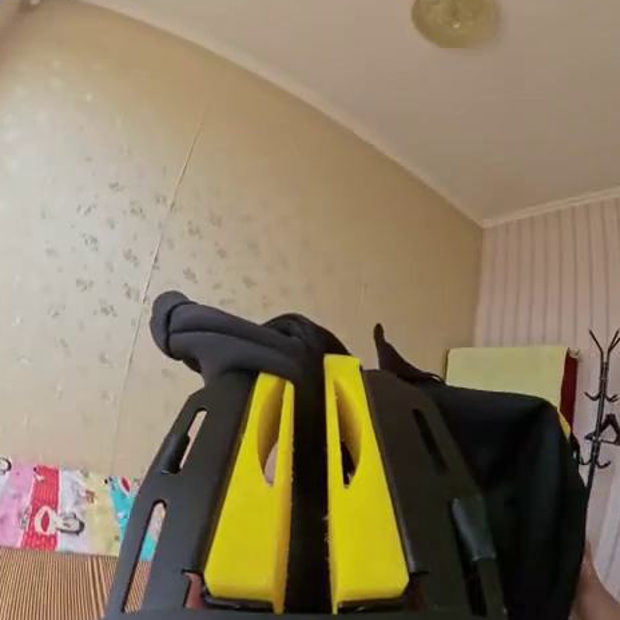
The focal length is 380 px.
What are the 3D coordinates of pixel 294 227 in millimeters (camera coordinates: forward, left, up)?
(2363, 97, 519)

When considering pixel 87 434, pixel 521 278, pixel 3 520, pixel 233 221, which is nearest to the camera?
pixel 3 520

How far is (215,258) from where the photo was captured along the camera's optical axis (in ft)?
6.873

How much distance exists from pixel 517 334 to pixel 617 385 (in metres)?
0.910

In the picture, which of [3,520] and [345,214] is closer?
[3,520]

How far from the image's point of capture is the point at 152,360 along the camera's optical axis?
72.72 inches

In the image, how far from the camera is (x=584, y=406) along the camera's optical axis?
2142 mm

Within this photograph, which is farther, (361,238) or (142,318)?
(361,238)

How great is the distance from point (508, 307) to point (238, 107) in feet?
8.414

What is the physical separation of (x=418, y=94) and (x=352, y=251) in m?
1.149

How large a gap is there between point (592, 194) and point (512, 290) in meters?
1.091

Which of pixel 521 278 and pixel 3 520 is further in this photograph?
pixel 521 278

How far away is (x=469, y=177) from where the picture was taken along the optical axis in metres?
2.850

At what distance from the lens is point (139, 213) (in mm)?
1902

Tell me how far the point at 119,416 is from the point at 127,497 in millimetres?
438

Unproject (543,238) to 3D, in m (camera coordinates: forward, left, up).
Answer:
(2.885, -1.996, 0.668)

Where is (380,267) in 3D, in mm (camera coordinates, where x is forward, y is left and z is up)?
(2671, -498, 306)

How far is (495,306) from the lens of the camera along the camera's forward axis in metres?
3.039

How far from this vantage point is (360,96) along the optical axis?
92.20 inches

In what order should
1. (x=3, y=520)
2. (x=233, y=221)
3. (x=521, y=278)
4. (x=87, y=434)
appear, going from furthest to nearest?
1. (x=521, y=278)
2. (x=233, y=221)
3. (x=87, y=434)
4. (x=3, y=520)

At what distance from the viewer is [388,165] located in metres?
2.834

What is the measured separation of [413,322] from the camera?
277.6 cm

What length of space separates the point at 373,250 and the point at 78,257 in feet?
6.165
